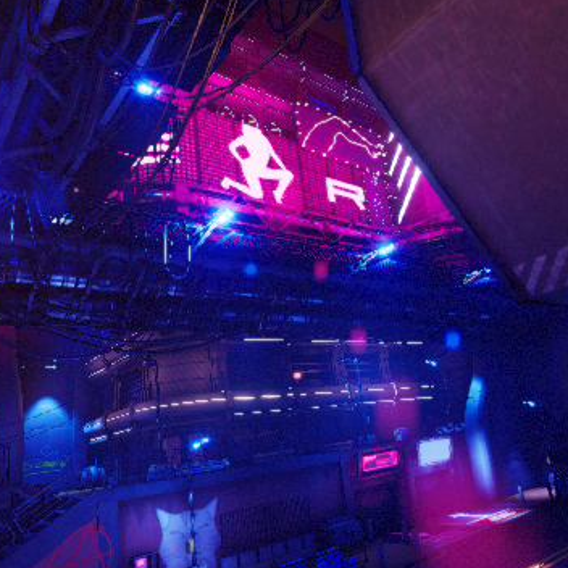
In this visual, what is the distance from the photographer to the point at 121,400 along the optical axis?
1438 inches

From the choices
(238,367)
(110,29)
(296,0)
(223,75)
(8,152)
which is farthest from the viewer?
(296,0)

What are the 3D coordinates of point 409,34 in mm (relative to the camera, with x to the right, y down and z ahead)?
(1834, -3569, 7390)

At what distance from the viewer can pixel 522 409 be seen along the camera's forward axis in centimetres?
3739

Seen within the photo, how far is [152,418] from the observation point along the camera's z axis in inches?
1221

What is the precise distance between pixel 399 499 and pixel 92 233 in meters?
23.9

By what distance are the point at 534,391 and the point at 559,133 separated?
35.2 metres

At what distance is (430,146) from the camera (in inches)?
324

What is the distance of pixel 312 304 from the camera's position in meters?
23.2

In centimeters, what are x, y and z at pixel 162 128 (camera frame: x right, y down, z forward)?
(-501, -656, 2284)

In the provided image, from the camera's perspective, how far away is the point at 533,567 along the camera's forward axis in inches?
712

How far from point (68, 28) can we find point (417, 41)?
286 inches

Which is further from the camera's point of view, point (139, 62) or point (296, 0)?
point (296, 0)

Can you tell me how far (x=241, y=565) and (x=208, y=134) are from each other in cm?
2615

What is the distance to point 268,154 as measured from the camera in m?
38.6

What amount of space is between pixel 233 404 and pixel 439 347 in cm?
1995

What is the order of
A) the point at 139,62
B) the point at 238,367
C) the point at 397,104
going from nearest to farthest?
1. the point at 397,104
2. the point at 139,62
3. the point at 238,367

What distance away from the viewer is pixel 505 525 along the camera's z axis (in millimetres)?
25750

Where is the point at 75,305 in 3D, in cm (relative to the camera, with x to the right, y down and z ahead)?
(-693, 79, 1829)

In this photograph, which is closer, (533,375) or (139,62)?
(139,62)

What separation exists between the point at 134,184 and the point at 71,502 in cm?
1723

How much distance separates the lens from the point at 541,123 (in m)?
7.11

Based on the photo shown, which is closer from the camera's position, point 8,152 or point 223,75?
point 8,152
